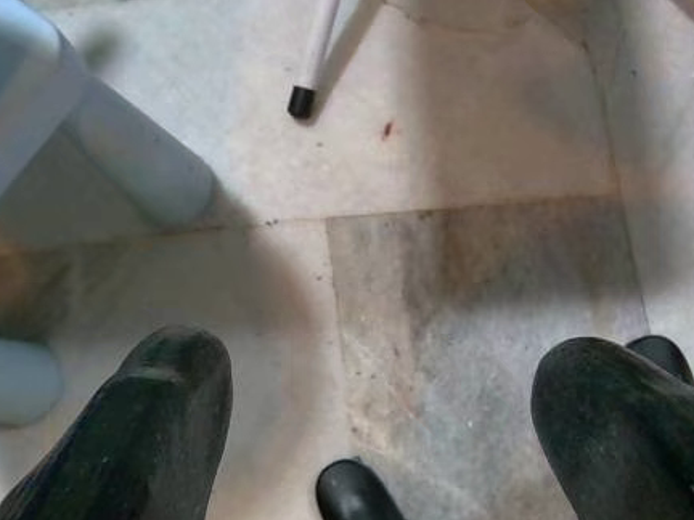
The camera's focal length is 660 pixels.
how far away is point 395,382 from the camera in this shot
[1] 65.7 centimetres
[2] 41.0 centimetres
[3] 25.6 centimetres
[1] 65.7 centimetres
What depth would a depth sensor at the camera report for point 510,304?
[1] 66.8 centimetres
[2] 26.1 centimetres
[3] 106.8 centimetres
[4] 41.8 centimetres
[1] 66.8 centimetres
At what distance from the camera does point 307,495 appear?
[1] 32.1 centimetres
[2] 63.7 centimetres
[2] 63.7 centimetres
